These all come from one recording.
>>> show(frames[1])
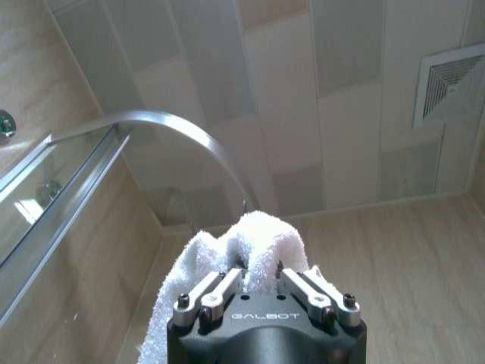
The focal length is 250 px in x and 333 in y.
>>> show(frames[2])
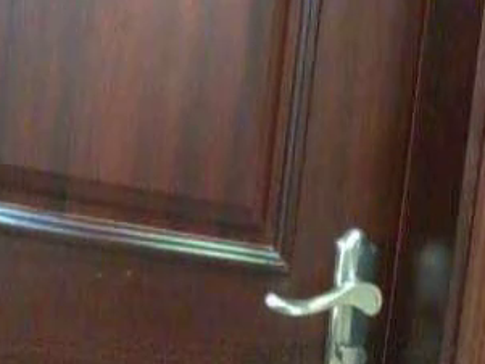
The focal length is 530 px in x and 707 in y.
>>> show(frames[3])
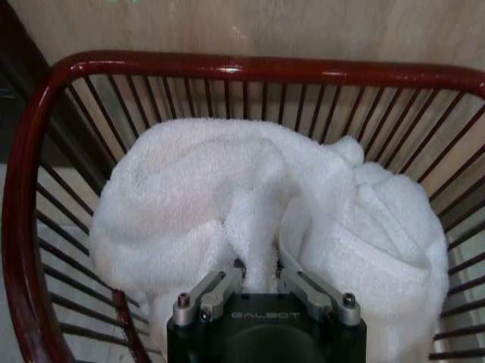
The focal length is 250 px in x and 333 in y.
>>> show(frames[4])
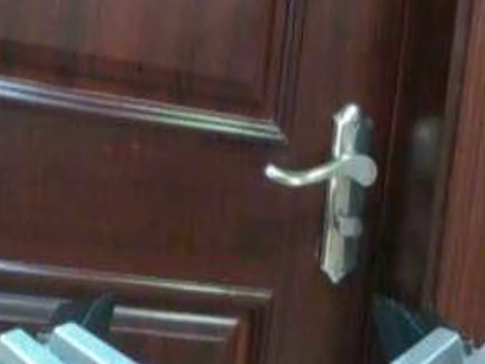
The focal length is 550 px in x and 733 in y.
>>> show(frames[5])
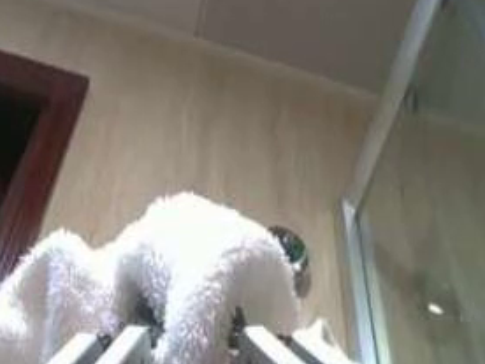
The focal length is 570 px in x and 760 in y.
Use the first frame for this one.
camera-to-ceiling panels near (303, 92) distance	47.4 inches
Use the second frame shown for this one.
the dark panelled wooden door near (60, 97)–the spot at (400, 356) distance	14.7 inches
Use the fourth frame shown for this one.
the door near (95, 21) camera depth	20.7 inches
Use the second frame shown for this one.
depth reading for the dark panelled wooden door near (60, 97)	19.1 inches
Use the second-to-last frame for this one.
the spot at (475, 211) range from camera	19.8 inches
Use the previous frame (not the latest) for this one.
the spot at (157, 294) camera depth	22.4 inches
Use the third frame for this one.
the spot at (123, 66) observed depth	8.6 inches
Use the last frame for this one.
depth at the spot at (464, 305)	30.4 inches
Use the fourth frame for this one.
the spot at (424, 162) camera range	21.0 inches
